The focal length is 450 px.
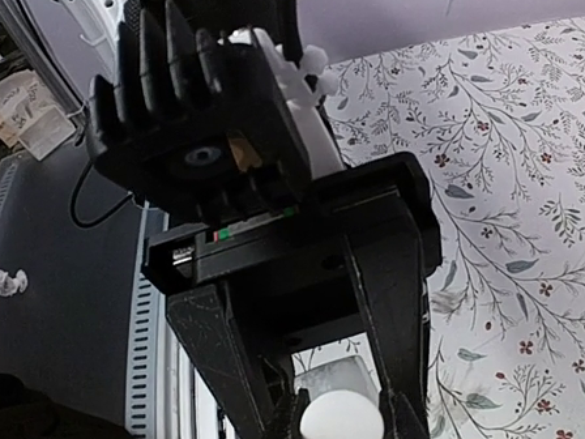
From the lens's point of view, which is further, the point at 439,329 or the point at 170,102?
the point at 439,329

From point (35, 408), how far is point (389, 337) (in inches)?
17.12

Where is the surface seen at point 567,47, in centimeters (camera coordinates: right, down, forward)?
(40.8, -25.3, 54.1)

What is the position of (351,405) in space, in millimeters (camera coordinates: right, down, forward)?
(11, 35, 79)

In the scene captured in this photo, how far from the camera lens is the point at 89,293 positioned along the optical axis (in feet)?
1.74

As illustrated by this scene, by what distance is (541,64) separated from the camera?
53.5 cm

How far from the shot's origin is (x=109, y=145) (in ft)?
0.25

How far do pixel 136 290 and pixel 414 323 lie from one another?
45.6cm

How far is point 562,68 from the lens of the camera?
0.52m

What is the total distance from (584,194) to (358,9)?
0.43 metres

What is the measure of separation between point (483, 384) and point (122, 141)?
376 millimetres

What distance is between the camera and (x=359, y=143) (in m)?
0.54

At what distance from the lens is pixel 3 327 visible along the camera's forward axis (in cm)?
54.2

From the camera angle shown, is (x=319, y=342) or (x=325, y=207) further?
(x=319, y=342)

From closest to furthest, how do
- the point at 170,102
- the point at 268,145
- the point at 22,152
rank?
the point at 170,102, the point at 268,145, the point at 22,152

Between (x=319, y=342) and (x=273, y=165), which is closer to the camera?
(x=273, y=165)

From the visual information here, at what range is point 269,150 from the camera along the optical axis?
0.320 feet

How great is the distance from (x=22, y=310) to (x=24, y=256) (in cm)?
9.6

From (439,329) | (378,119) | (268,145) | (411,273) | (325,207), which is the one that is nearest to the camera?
(268,145)

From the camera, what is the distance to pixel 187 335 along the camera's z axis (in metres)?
0.13

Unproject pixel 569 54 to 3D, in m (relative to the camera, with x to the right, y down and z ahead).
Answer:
(0.405, -0.239, 0.532)

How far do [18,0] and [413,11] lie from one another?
2.083 ft

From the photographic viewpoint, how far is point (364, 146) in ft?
1.77
